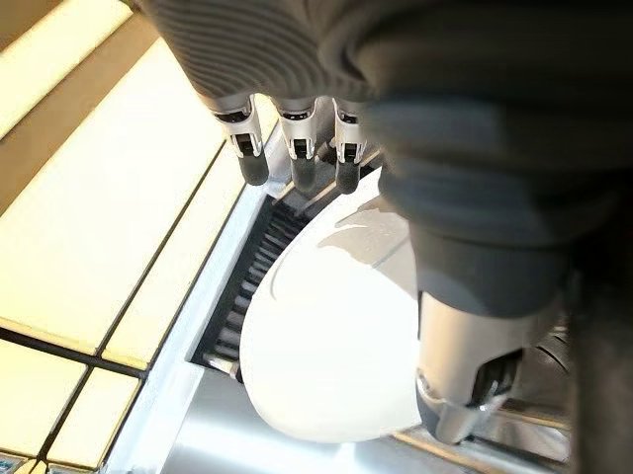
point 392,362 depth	0.147 metres
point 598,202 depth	0.052 metres
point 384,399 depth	0.147 metres
